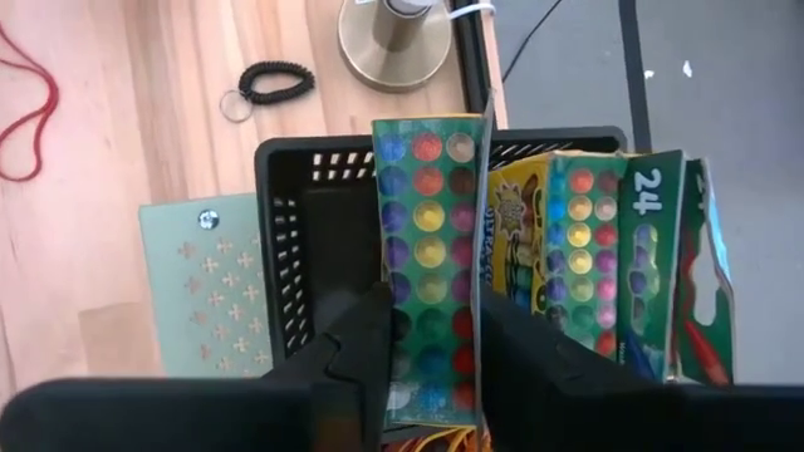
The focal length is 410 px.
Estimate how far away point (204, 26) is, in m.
0.327
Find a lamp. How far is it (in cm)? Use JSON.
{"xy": [395, 32], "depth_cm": 31.1}
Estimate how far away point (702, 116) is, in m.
1.468
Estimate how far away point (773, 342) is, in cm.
155.0
